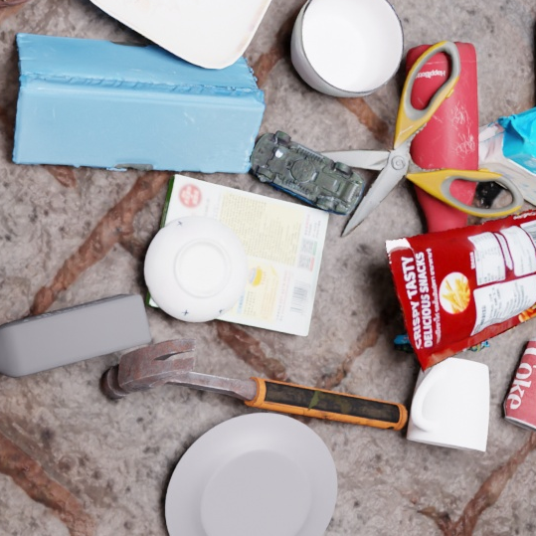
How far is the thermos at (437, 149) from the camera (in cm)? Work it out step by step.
Edges: (430, 45), (442, 231)
Physical size across the view ~ 19.8 cm
Size in pixels = sqrt((442 - 430)**2 + (231 - 45)**2) = 186 px
Focal length ~ 910 px
Depth = focal length * physical size / size in pixels = 910 * 19.8 / 186 = 96.9 cm
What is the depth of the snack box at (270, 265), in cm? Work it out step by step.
Edges: (161, 225), (321, 264)
Physical size across the view ~ 16.6 cm
Size in pixels = sqrt((321 - 161)**2 + (264 - 225)**2) = 165 px
Depth = focal length * physical size / size in pixels = 910 * 16.6 / 165 = 91.6 cm
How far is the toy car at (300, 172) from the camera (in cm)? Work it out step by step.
Edges: (253, 147), (360, 201)
Physical size across the view ~ 12.2 cm
Size in pixels = sqrt((360 - 253)**2 + (201 - 147)**2) = 120 px
Depth = focal length * physical size / size in pixels = 910 * 12.2 / 120 = 92.5 cm
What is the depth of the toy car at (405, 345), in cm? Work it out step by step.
Edges: (392, 342), (489, 342)
Physical size across the view ~ 10.3 cm
Size in pixels = 489 - 392 = 97 px
Depth = focal length * physical size / size in pixels = 910 * 10.3 / 97 = 96.6 cm
